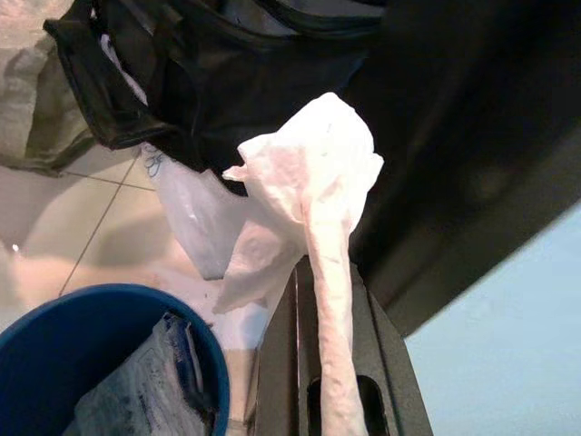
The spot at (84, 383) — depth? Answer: approximately 626 millimeters
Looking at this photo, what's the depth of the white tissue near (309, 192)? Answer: approximately 94 millimeters
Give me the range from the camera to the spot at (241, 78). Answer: approximately 373 millimeters
